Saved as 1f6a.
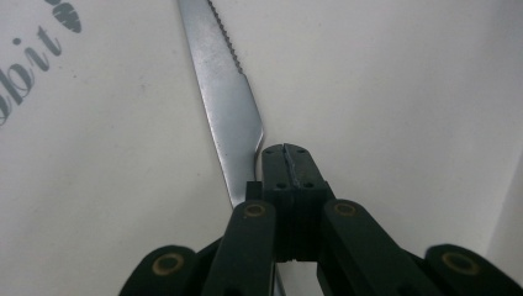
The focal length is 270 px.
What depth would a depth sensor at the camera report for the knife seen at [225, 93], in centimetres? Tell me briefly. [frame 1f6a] The knife seen at [225, 93] sits 11.6 cm from the camera.
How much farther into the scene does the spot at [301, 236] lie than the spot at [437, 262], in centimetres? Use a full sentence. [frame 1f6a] With the spot at [437, 262] set to zero depth, the spot at [301, 236] sits at 2.1 cm.
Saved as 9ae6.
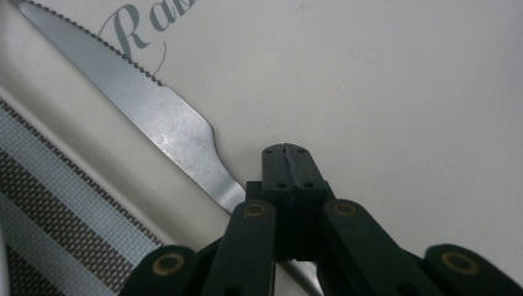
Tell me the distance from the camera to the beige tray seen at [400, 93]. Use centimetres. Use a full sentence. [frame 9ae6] From the lens, the beige tray seen at [400, 93] is about 12.7 cm away.
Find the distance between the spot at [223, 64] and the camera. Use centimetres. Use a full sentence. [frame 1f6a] The distance from the camera to the spot at [223, 64] is 11.7 cm.
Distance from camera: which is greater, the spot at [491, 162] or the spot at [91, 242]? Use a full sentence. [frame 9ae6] Between the spot at [91, 242] and the spot at [491, 162], the one that lies farther from the camera is the spot at [491, 162].
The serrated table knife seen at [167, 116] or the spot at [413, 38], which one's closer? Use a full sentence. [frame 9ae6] Between the spot at [413, 38] and the serrated table knife seen at [167, 116], the one that comes first in depth is the serrated table knife seen at [167, 116].
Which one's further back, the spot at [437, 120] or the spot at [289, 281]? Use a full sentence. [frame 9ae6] Of the spot at [437, 120] and the spot at [289, 281], the one sitting further away is the spot at [437, 120].
